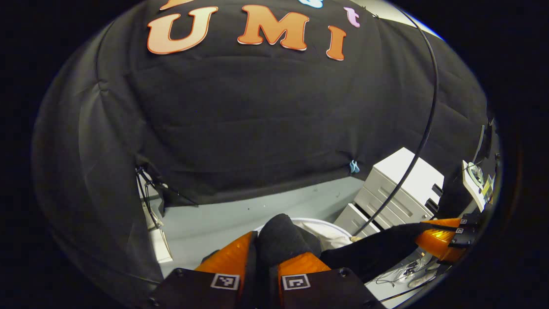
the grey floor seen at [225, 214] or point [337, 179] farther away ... point [337, 179]
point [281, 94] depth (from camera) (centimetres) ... 63.7
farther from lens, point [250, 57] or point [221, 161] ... point [221, 161]
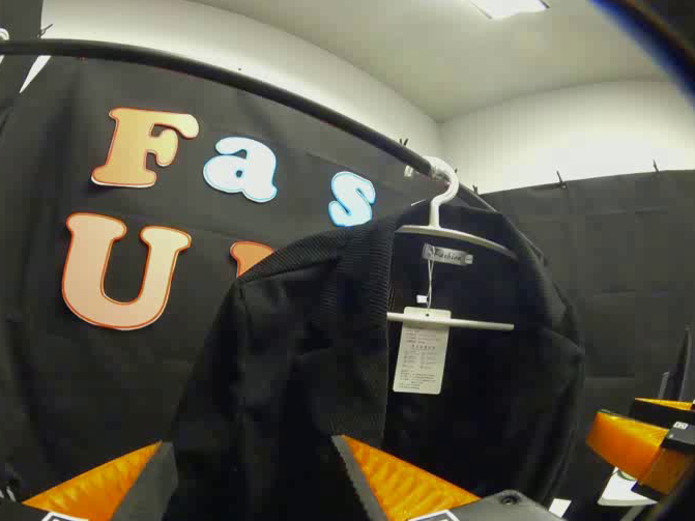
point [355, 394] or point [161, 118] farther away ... point [161, 118]
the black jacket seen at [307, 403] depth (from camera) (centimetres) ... 24.9
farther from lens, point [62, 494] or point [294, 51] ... point [294, 51]
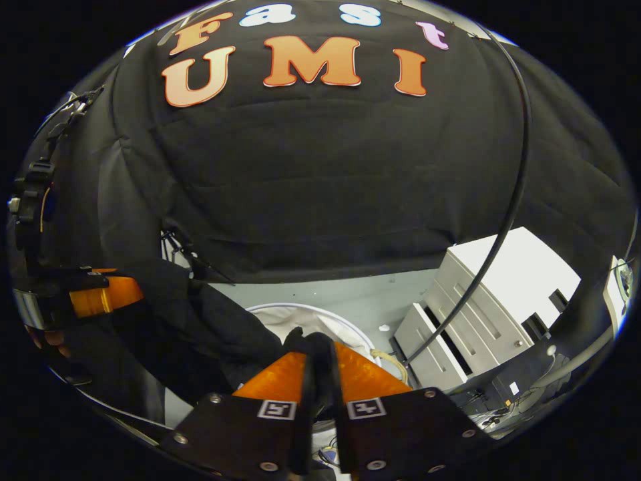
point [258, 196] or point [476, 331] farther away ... point [258, 196]
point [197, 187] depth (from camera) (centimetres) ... 74.5
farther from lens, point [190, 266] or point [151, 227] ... point [190, 266]
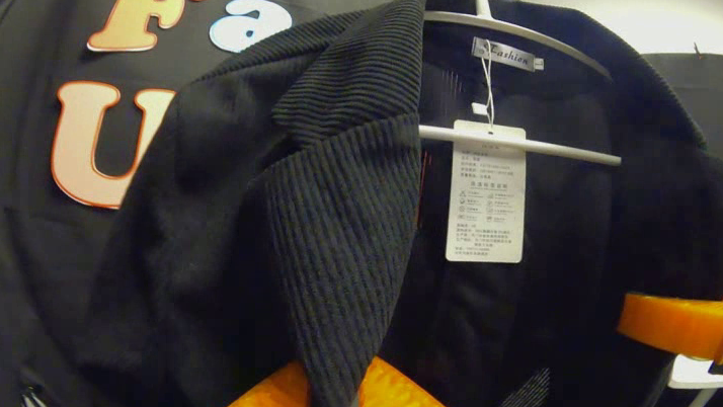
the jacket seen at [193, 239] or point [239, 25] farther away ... point [239, 25]
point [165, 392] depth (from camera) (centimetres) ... 11.5
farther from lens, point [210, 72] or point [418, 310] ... point [418, 310]
